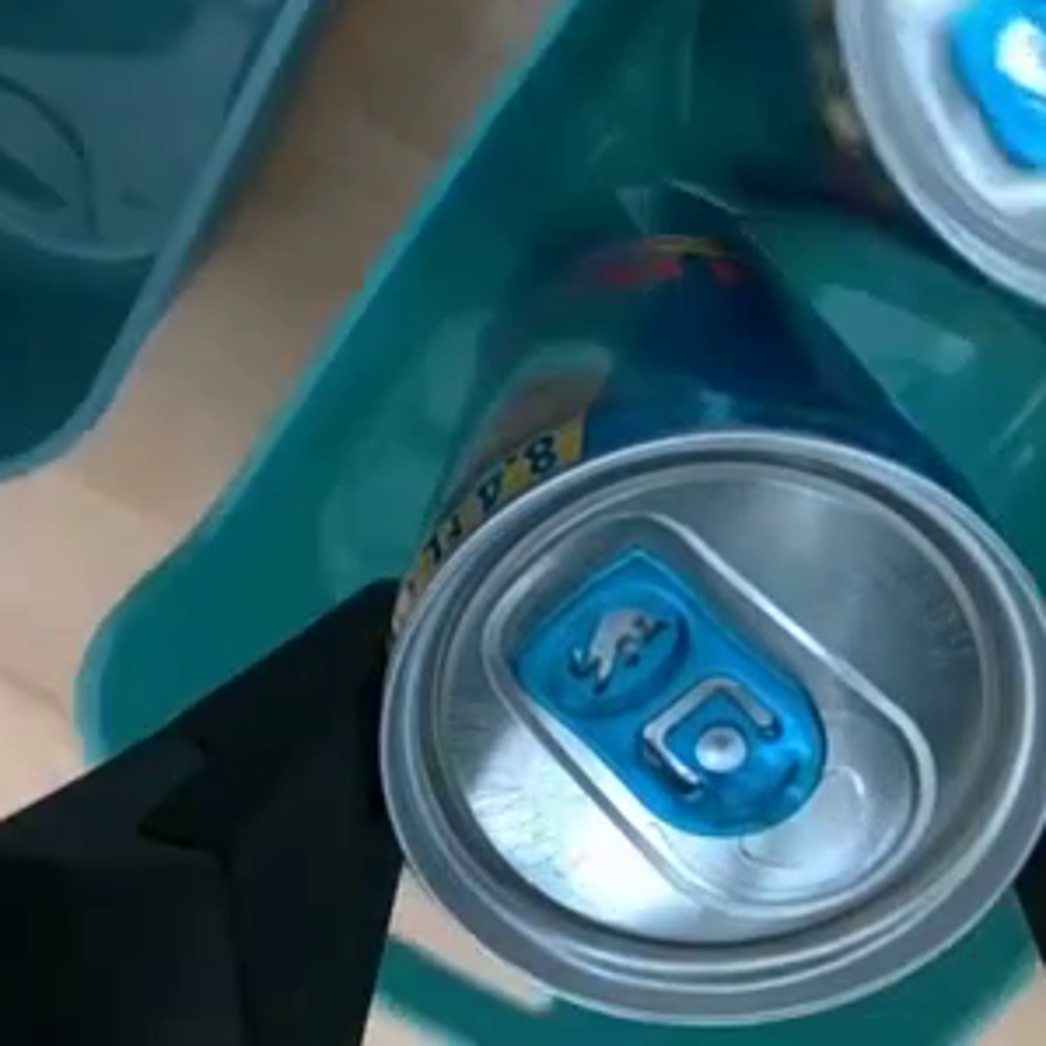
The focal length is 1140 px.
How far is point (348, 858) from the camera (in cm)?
7.5
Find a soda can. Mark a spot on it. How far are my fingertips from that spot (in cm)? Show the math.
Where the fingertips would meet: pixel (701, 617), depth ≈ 10.9 cm
Soda can: pixel (722, 729), depth ≈ 8.1 cm
Ahead = object depth − fingertip depth = 8.1 − 10.9 = -2.8 cm
Right of the fingertips ≈ -0.1 cm
Down from the fingertips ≈ 0.3 cm
Distance = √(ahead² + right² + down²) = √((-2.8)² + (-0.1)² + 0.3²) = 2.8 cm
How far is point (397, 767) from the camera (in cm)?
8.1
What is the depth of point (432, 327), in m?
0.220
